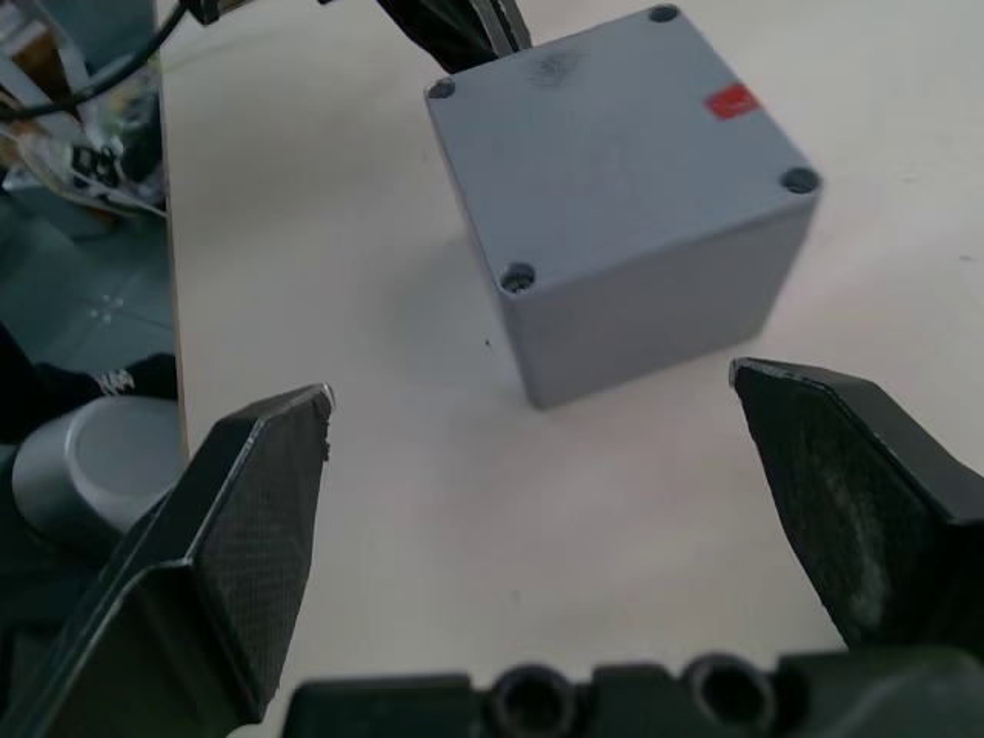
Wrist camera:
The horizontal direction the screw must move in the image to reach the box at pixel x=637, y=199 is right.
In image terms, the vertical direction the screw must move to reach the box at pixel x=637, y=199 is down.
